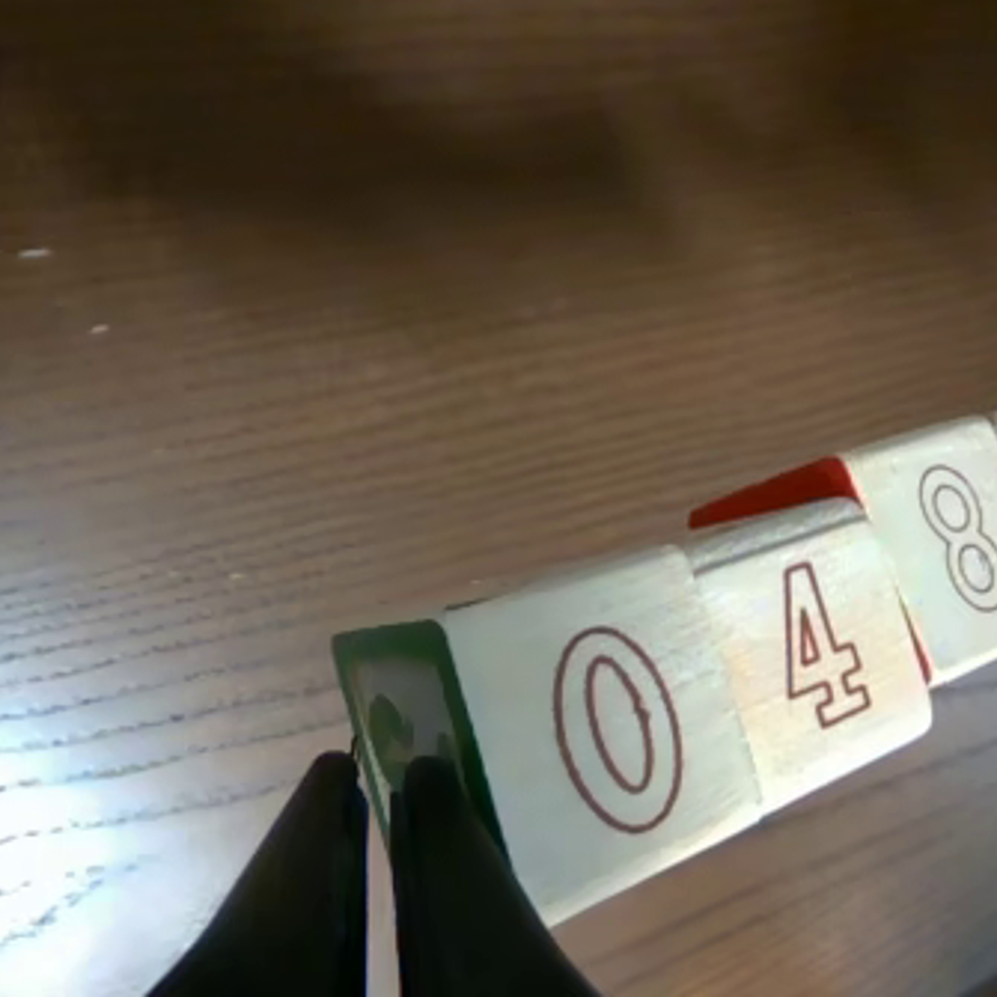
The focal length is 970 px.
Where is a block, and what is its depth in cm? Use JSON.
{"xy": [802, 599], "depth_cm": 10.8}
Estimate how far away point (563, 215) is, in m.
0.228
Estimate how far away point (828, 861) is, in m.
0.302
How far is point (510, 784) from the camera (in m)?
0.088
